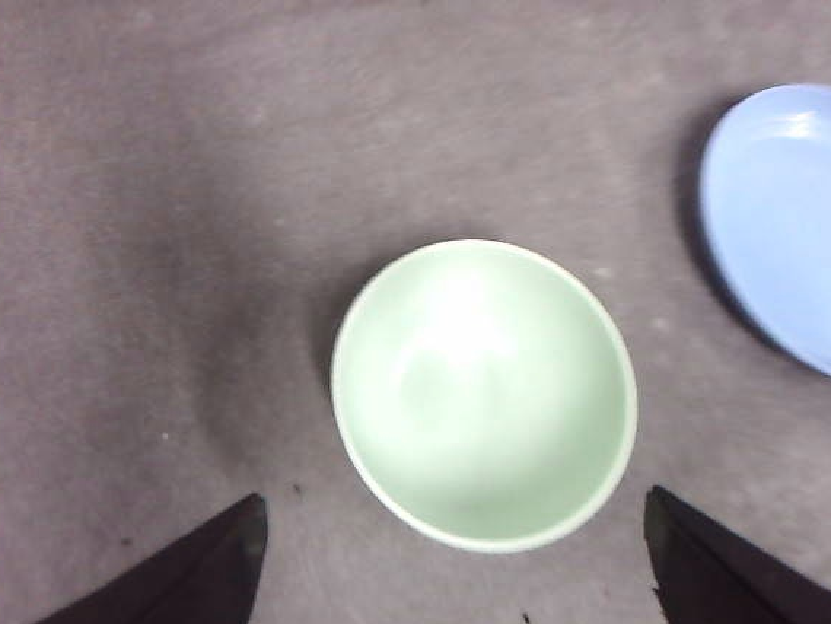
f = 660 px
If I add a logo on one half, which half makes it overlap the blue plate at (808, 166), right or left?
right
To slip past the blue plate at (808, 166) without contact, should the gripper travel along the right or left part of the frame?
left
